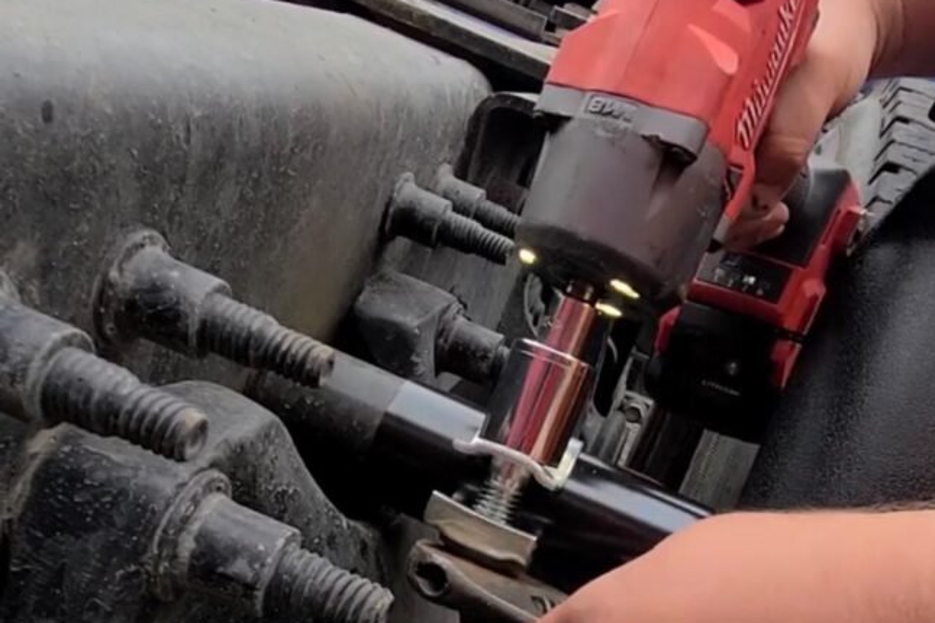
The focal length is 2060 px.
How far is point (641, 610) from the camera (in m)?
0.67
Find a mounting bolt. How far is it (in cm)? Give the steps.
Location: (197, 315)
Endpoints: (106, 273), (328, 371)
Span in pixels = √((328 − 106)² + (371 − 273)²) = 243 px
True span ≈ 8.0 cm
Distance = focal length × true span / span in pixels = 2060 × 8.0 / 243 = 67.8 cm
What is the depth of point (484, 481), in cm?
79.6
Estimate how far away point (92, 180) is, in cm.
62.9
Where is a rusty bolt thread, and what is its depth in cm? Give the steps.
Location: (119, 406)
Endpoints: (44, 373), (203, 439)
Span in pixels = √((203 − 44)² + (439 − 373)²) = 172 px
True span ≈ 5.0 cm
Distance = focal length × true span / span in pixels = 2060 × 5.0 / 172 = 59.9 cm
